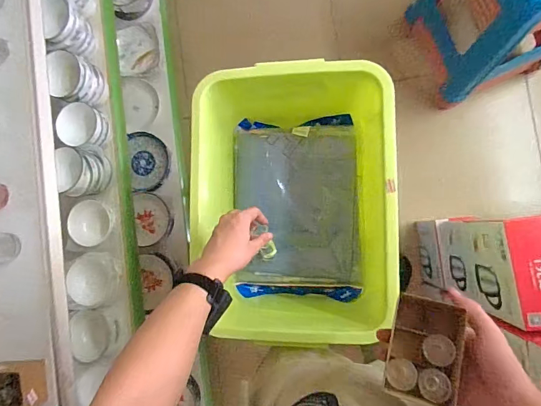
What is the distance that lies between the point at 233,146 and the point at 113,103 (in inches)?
14.69

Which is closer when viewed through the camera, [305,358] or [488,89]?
[305,358]

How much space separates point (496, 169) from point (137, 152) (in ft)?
4.288

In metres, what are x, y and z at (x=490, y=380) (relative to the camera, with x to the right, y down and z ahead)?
(0.234, 0.189, 0.428)

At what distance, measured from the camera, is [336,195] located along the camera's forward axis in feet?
3.035

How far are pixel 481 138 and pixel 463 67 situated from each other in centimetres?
39.6

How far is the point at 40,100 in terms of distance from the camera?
721 millimetres

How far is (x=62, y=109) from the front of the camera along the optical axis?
935 mm

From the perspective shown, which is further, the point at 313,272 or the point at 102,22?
the point at 102,22

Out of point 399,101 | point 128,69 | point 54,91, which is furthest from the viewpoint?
point 399,101

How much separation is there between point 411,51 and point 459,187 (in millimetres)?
550

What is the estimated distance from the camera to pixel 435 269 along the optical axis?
3.932 feet

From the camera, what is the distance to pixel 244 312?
2.997 feet

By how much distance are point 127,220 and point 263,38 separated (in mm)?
1139

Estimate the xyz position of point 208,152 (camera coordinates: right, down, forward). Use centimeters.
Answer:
(-12.5, -10.1, 77.6)

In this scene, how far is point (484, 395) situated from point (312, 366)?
0.269 m

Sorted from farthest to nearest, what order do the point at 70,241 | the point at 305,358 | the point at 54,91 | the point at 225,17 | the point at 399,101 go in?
1. the point at 225,17
2. the point at 399,101
3. the point at 70,241
4. the point at 54,91
5. the point at 305,358

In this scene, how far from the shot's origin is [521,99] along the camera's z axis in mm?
1377

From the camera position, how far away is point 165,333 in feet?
1.484

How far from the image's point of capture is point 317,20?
1707 mm

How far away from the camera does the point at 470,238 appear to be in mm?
924

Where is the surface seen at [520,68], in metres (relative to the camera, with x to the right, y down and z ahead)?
(0.831, -0.449, 1.345)

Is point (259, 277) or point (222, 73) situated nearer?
point (222, 73)
